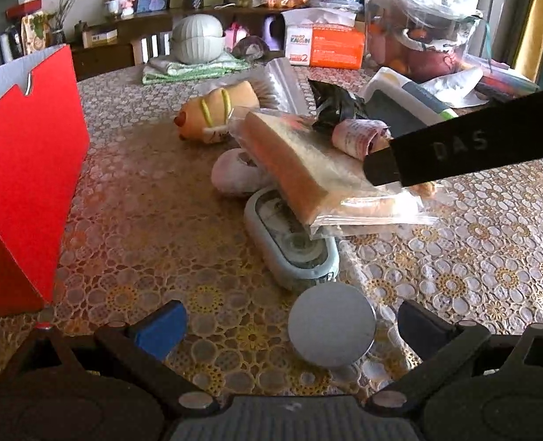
Prompt: The surface at (407, 365) vs the surface at (154, 238), which is nearer the lens?
Response: Between the surface at (154, 238) and the surface at (407, 365), the nearer to the camera turns out to be the surface at (407, 365).

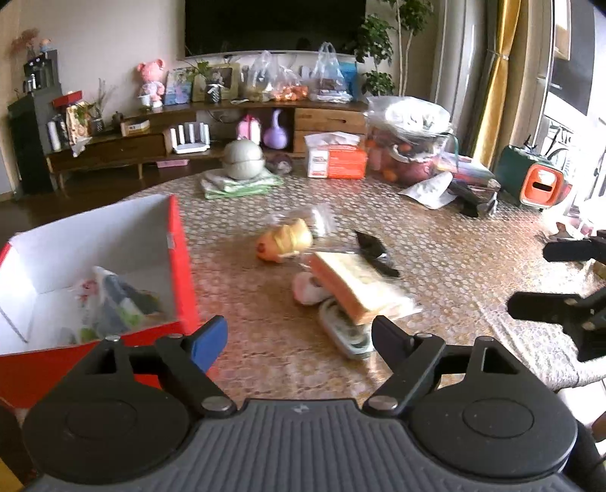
Prompt: The surface at (468, 39) vs the surface at (180, 210), which is nearer the lens?
Response: Between the surface at (180, 210) and the surface at (468, 39), the nearer to the camera turns out to be the surface at (180, 210).

